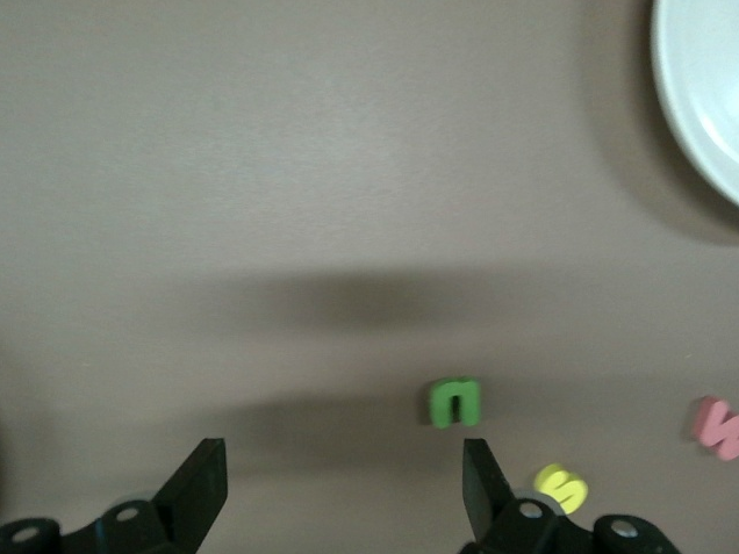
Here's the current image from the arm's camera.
How far is the surface at x=500, y=181 to the cream plate at x=695, y=102?
(1) 16.2 cm
(2) 43.1 cm
(3) 26.4 cm
(4) 9.9 cm
(4)
Camera-to-surface at x=180, y=375 range?
(1) 45.0 cm
(2) 90.4 cm
(3) 22.4 cm
(3)
Q: distance between the surface at x=435, y=80 and the surface at x=390, y=18?
(1) 3.5 cm
(2) 0.8 cm
(3) 1.7 cm
(4) 0.4 cm
(1)
Measure the straight-line distance from the surface at x=367, y=525 to the surface at x=180, y=375.
(1) 12.6 cm
(2) 7.6 cm
(3) 4.5 cm
(1)
Tell me if the cream plate at x=695, y=102 is nearer to the camera than 50 cm.
(1) Yes
(2) No
(1)
Between the surface at x=444, y=460 and the surface at x=167, y=358, what's the distance?
(1) 15.2 cm
(2) 5.9 cm
(3) 3.7 cm
(4) 9.5 cm
(1)
